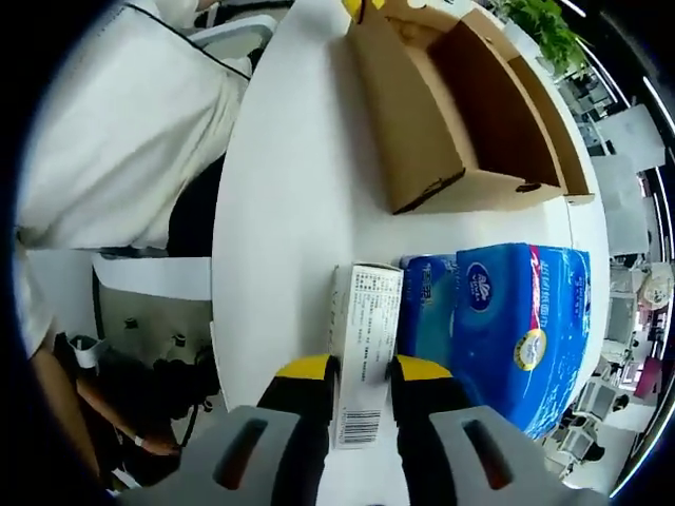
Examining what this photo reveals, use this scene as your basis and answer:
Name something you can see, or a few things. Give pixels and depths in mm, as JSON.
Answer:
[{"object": "shoe box", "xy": [464, 116], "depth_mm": 220}, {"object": "blue tissue pack", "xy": [517, 316], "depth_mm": 72}]

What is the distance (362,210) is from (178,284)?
22.8cm

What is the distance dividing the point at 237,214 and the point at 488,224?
0.820 feet

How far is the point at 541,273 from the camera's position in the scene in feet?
0.23

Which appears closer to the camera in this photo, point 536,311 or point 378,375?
point 536,311

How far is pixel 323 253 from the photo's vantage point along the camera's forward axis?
0.17 metres

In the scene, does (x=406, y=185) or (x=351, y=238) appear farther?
(x=351, y=238)

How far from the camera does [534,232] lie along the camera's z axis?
0.25 m

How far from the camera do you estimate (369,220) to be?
0.18m

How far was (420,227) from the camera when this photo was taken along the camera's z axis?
7.52 inches

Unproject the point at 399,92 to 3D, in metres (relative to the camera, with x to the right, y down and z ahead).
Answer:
(0.033, -0.126, 0.133)

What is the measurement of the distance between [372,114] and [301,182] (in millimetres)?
102

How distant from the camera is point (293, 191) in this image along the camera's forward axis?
16.5cm

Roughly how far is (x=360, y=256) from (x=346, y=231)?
0.02 m

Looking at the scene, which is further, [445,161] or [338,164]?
[338,164]

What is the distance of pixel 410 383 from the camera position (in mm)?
78

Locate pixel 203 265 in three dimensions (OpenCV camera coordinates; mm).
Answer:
(-175, 9, 211)

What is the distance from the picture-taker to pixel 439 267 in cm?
13.3
